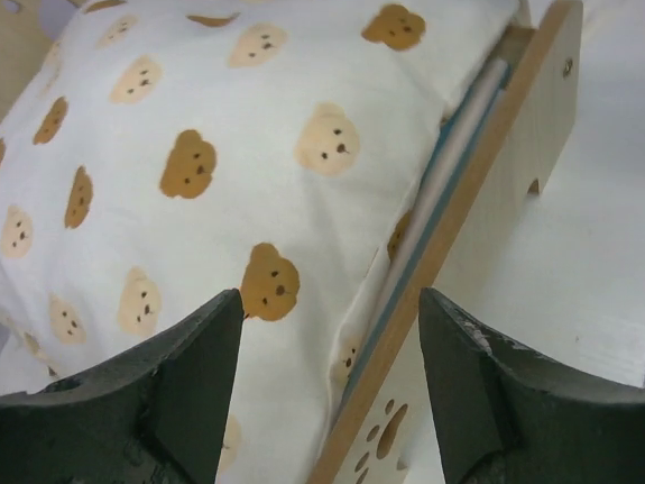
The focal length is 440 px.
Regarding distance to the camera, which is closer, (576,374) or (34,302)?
(576,374)

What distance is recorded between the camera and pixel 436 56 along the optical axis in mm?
253

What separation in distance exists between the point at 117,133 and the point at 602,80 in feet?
1.272

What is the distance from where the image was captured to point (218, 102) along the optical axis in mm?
256

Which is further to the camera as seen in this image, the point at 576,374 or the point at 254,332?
the point at 254,332

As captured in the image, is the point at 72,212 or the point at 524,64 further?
the point at 72,212

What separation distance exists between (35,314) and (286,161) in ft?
0.607

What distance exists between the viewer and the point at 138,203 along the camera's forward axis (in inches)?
9.83

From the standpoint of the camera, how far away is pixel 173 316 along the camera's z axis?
0.238 metres

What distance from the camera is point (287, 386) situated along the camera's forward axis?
0.810 ft

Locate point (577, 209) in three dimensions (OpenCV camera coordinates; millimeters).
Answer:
(203, -26, 341)

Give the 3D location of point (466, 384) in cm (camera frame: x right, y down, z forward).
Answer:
(3.1, 3.1, 9.3)

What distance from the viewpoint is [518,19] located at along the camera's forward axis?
10.55 inches

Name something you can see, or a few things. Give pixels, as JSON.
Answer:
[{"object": "footboard", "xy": [463, 253]}]

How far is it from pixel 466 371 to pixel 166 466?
2.46 inches

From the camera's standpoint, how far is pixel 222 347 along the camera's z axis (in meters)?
0.121

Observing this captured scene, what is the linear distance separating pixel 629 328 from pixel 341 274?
0.216 meters

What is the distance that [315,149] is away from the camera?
24.8cm
